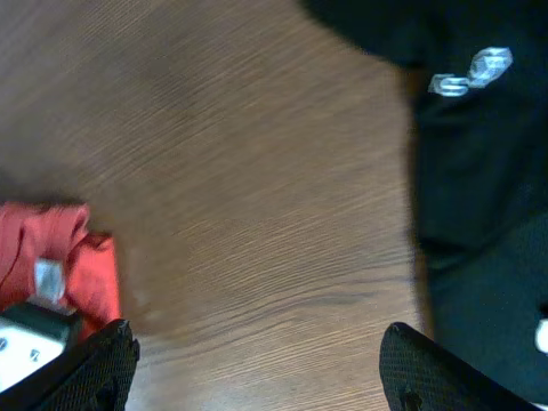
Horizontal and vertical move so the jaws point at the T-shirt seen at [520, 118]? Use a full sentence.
Aligning the claw with the T-shirt in the gripper's frame takes 16.0cm right and 2.6cm up.
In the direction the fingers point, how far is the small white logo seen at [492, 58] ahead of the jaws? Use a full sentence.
Looking down the gripper's axis, the fingertips are behind the small white logo seen at [492, 58] by 16.0cm.
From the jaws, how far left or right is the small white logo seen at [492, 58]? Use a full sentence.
To line the gripper up with the small white logo seen at [492, 58], it needs to move 13.7cm right.
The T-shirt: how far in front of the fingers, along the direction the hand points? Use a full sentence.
The gripper's remaining advance to be level with the T-shirt is 15.5cm.
